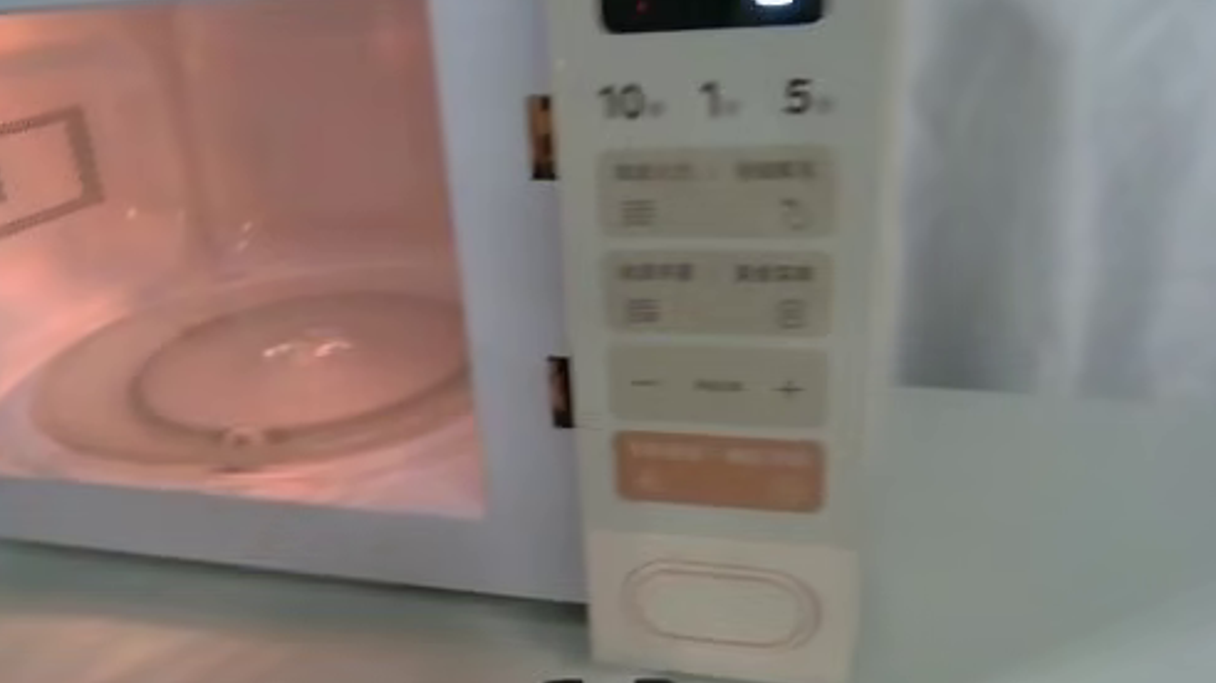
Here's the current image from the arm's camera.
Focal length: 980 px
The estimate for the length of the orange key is 2.3 inches.
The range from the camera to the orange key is 10.7 inches.
